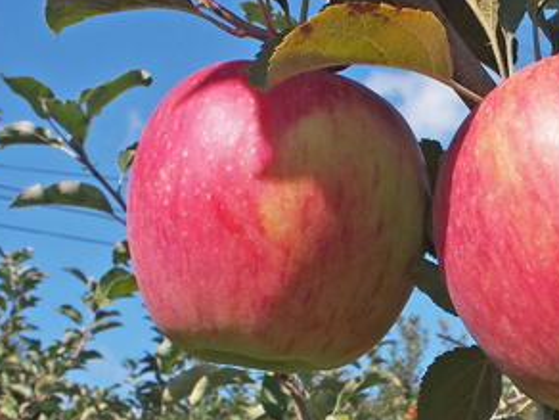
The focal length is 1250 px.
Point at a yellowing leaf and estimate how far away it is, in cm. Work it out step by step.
Pixel: (364, 41)
Edges: (274, 48), (447, 39)
Size in pixels = √((447 - 274)² + (48 - 39)²) = 173 px
True size ≈ 4.1 cm
Distance = focal length × true size / size in pixels = 1250 × 4.1 / 173 = 29.6 cm
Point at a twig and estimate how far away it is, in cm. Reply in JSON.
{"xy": [230, 18], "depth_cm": 37.3}
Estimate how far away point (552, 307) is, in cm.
28.4
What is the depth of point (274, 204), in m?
0.33
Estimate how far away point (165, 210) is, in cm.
33.9
